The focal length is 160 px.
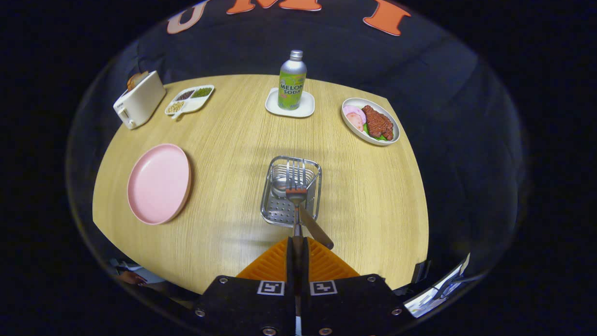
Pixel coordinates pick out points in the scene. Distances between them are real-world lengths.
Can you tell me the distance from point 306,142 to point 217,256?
34.2 centimetres

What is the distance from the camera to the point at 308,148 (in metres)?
0.36

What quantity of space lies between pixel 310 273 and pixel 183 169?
13.33 inches

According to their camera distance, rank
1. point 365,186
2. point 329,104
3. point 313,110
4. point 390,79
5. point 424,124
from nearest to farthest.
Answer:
1. point 365,186
2. point 313,110
3. point 329,104
4. point 390,79
5. point 424,124

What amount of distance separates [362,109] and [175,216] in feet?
1.97

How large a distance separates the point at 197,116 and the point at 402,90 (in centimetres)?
86.3

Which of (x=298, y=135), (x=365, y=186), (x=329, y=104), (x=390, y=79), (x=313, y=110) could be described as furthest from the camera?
(x=390, y=79)

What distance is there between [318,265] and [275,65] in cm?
76.8

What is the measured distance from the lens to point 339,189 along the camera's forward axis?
32.0 centimetres

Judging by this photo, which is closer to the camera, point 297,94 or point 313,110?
point 297,94

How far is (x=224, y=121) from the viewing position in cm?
37.8

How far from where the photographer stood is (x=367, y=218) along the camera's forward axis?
29.5cm

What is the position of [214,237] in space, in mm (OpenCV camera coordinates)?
(-157, 148, 241)

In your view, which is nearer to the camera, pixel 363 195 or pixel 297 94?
pixel 363 195

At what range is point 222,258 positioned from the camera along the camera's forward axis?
0.22 m

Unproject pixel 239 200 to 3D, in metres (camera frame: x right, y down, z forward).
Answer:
(-0.115, 0.071, 0.286)

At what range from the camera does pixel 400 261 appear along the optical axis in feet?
0.81

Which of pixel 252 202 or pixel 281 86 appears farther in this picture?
pixel 281 86

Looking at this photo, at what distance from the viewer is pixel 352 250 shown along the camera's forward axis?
0.844ft

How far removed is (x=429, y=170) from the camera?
24.31 inches

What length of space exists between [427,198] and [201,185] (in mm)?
936

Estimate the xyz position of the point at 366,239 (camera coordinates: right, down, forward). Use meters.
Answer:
(0.139, 0.166, 0.271)

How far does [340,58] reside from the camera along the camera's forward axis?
1.609 feet
